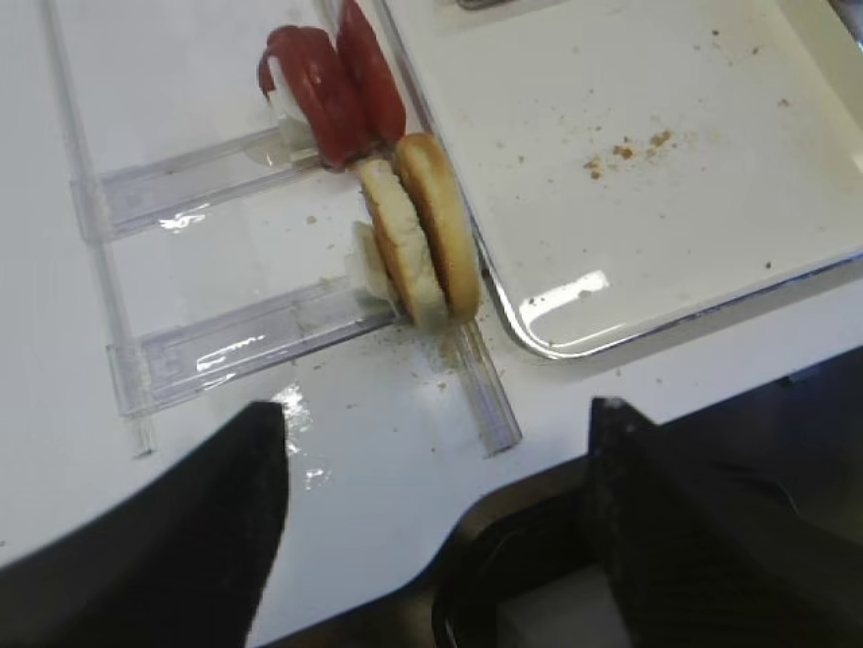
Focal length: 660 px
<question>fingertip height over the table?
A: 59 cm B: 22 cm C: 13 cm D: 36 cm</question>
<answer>B: 22 cm</answer>
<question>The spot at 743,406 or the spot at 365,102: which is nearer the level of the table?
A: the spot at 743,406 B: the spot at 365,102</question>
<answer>A: the spot at 743,406</answer>
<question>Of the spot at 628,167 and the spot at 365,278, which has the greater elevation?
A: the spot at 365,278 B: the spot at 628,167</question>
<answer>A: the spot at 365,278</answer>
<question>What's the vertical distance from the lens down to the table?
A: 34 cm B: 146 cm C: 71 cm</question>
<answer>A: 34 cm</answer>
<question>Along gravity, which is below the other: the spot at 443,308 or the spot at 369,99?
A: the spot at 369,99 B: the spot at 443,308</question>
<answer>A: the spot at 369,99</answer>
